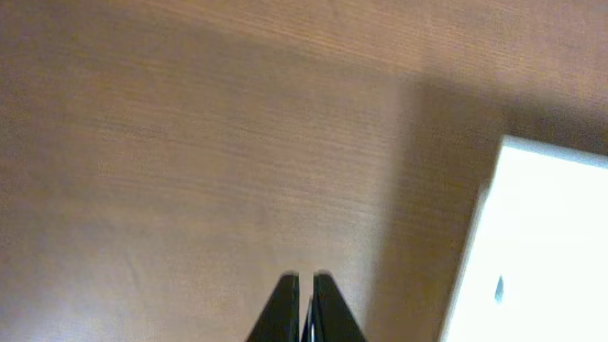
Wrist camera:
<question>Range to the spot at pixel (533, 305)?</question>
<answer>10.2 inches.</answer>
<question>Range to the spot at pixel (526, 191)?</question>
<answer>7.8 inches.</answer>
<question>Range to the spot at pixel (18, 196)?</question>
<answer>8.6 inches.</answer>
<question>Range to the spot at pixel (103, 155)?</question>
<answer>8.6 inches.</answer>
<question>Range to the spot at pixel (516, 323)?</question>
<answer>10.3 inches.</answer>
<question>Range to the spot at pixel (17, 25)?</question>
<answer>8.0 inches.</answer>
